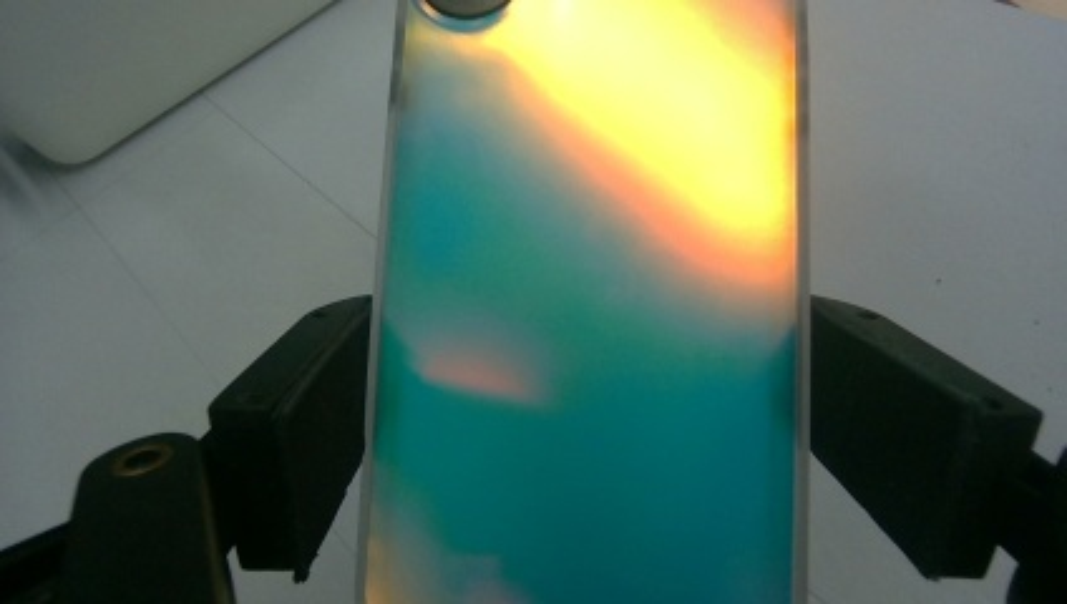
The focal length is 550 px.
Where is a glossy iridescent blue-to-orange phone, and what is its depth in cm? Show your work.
Position in the image: (592, 313)
Opposite edges: (376, 302), (806, 302)
Size in the image = 806 − 376 = 430 px
Actual size ≈ 6.6 cm
Distance from the camera = focal length × actual size / size in the image = 550 × 6.6 / 430 = 8.4 cm
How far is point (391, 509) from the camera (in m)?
0.080
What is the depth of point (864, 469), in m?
0.078
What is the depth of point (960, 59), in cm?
26.4
